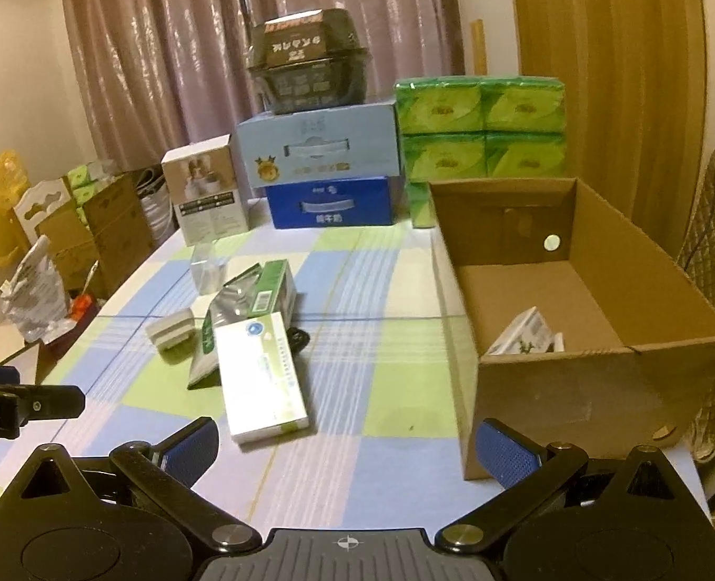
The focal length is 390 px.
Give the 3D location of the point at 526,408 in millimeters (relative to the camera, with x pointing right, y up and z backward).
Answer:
(107, -72, -225)

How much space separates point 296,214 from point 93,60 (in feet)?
5.762

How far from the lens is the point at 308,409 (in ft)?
1.187

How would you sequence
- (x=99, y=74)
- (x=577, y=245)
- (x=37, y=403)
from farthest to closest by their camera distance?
(x=99, y=74) > (x=577, y=245) > (x=37, y=403)

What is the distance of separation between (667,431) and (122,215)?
160.4 centimetres

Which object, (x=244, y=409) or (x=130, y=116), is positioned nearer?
(x=244, y=409)

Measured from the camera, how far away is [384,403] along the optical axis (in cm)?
35.8

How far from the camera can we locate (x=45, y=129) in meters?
1.385

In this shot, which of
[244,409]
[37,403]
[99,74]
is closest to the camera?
[37,403]

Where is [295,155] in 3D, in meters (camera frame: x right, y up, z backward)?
(-0.103, 0.232, -0.643)

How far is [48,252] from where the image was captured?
1.001 metres

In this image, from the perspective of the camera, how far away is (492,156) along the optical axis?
56.1 centimetres

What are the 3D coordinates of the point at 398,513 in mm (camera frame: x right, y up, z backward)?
(31, -165, -260)

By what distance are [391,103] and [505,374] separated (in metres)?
0.494

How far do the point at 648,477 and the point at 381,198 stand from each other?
627 millimetres

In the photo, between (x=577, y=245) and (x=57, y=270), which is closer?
(x=577, y=245)

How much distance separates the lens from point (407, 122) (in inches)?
22.33

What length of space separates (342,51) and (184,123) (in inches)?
52.67

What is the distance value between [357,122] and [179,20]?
1.388 metres

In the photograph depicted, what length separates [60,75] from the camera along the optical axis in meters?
1.401

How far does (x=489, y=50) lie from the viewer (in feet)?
2.858

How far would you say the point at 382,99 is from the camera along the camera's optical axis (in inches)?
24.43

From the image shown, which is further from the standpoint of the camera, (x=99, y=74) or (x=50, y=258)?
(x=99, y=74)
